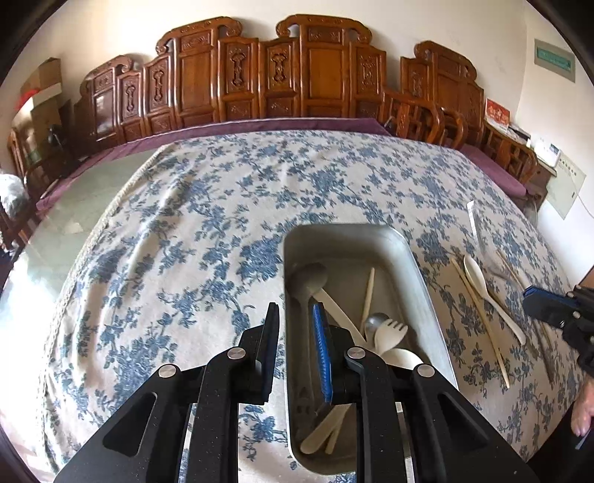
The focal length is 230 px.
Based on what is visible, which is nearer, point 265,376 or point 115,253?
point 265,376

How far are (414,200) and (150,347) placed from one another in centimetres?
43.8

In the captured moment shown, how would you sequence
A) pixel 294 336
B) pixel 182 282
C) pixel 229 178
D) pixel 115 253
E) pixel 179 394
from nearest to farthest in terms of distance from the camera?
1. pixel 179 394
2. pixel 294 336
3. pixel 182 282
4. pixel 115 253
5. pixel 229 178

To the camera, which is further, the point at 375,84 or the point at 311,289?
the point at 375,84

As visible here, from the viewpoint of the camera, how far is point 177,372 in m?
0.07

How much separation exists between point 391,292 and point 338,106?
1176mm

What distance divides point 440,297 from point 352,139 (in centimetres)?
47.4

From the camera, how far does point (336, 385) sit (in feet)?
0.22

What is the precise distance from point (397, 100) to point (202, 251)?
45.02 inches

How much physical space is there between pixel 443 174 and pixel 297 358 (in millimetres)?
526

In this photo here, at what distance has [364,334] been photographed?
198mm

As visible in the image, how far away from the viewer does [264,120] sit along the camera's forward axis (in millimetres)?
1026

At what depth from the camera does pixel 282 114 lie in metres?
1.07

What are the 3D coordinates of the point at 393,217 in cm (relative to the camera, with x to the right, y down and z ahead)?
(14.7, -5.4, 32.3)

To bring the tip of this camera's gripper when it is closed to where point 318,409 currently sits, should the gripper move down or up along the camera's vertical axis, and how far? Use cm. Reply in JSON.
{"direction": "down", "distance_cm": 9.0}

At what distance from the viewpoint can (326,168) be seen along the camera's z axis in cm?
41.8

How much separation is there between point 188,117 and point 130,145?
0.39 meters

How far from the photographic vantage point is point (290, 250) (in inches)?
8.71

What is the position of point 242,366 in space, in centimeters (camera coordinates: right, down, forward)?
(-2.0, 4.2, 7.6)

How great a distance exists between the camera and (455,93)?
0.93m

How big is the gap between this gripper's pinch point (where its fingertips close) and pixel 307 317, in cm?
8.4

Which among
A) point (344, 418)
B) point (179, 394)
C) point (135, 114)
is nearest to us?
point (179, 394)

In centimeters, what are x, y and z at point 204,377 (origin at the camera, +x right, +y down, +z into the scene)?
(-3.2, 4.3, 6.6)

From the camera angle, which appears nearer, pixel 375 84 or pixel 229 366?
pixel 229 366

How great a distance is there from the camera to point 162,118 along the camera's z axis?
99.7 centimetres

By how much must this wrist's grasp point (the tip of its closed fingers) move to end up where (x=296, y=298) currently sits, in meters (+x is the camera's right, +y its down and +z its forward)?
(0.000, 0.010, 0.090)

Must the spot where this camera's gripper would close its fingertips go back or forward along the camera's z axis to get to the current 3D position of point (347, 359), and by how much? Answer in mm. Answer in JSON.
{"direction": "back", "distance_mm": 54}
